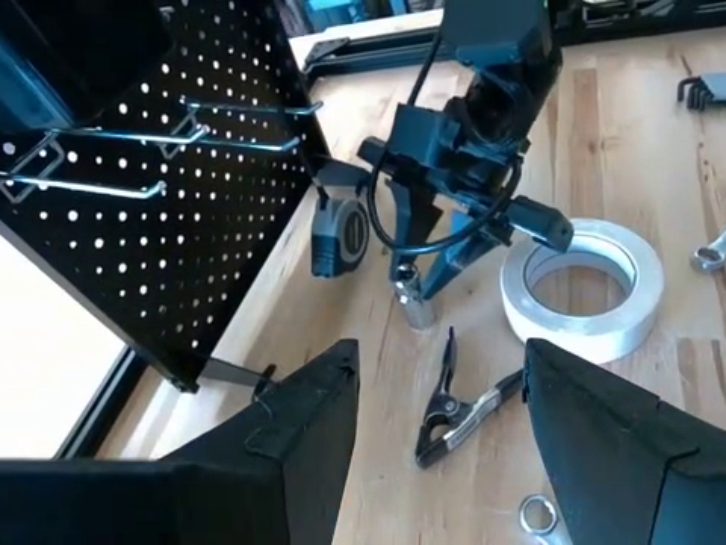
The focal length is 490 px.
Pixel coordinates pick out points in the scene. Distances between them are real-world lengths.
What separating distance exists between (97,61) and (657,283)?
353 mm

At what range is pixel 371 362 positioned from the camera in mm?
401

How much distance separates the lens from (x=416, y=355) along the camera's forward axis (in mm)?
392

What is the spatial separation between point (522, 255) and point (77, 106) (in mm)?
299

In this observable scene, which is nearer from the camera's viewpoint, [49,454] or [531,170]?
[49,454]

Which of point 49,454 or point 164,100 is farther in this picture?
point 49,454

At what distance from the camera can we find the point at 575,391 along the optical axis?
0.256 ft

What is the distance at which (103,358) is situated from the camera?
0.50m

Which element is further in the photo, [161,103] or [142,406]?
[142,406]

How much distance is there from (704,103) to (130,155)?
1.752 ft

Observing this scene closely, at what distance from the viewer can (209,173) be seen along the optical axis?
16.41 inches

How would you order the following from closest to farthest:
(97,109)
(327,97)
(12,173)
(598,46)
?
(97,109)
(12,173)
(598,46)
(327,97)

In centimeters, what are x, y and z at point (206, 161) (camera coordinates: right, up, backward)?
(-12.7, 9.1, -41.3)

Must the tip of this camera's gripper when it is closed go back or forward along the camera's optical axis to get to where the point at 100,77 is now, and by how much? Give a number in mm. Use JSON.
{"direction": "forward", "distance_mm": 118}

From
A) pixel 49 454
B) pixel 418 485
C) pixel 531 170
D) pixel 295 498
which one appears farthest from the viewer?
pixel 531 170

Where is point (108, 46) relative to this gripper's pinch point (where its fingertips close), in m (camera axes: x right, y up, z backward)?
(-0.133, 0.121, -0.120)

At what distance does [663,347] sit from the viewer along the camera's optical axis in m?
0.33

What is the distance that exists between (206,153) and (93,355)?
247 millimetres

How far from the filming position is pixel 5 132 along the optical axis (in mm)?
257

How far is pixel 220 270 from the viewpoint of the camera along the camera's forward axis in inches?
17.50

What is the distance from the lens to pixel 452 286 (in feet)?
1.40

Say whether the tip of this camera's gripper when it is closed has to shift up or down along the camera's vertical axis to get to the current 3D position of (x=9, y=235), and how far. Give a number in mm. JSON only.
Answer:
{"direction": "up", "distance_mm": 40}

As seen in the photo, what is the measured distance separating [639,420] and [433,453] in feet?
0.89

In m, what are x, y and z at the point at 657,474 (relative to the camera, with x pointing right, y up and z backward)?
(0.036, -0.025, -0.057)

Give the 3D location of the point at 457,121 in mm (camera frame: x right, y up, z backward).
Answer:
(61, 96, -310)

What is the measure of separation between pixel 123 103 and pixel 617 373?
0.39m

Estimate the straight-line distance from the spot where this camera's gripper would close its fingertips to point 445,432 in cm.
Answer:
24.8
